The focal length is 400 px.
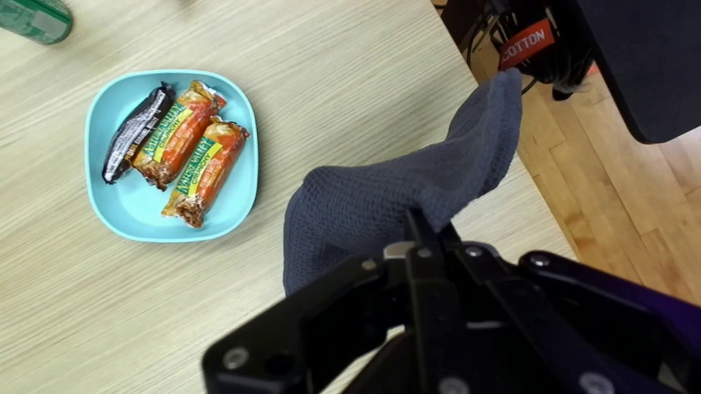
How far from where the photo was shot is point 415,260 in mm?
116

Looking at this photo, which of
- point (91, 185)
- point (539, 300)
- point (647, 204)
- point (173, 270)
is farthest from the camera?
point (647, 204)

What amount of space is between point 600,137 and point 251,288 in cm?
114.5

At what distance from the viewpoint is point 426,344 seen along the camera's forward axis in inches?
3.13

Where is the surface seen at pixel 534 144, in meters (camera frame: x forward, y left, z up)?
(1.185, -0.535, 0.142)

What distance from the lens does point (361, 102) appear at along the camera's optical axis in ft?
1.514

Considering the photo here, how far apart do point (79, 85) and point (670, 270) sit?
1.508m

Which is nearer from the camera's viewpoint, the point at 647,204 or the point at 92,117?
the point at 92,117

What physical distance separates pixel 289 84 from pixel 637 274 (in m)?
1.240

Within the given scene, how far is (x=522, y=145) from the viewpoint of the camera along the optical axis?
1185mm

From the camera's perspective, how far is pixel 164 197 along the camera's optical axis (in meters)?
0.459

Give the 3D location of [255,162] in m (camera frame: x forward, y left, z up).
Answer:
(0.433, 0.107, 0.033)

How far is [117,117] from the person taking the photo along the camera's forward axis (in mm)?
450

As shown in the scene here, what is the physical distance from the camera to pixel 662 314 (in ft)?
0.319

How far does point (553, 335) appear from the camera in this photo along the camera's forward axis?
0.082 m

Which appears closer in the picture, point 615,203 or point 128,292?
point 128,292

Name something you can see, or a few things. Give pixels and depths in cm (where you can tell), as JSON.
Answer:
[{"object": "cloth", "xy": [361, 210]}, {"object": "light blue dish", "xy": [129, 206], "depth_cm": 45.9}, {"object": "red tag", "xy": [528, 43], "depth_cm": 48.0}, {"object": "dark bar", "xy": [140, 134], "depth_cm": 43.7}]

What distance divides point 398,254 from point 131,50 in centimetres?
46.6
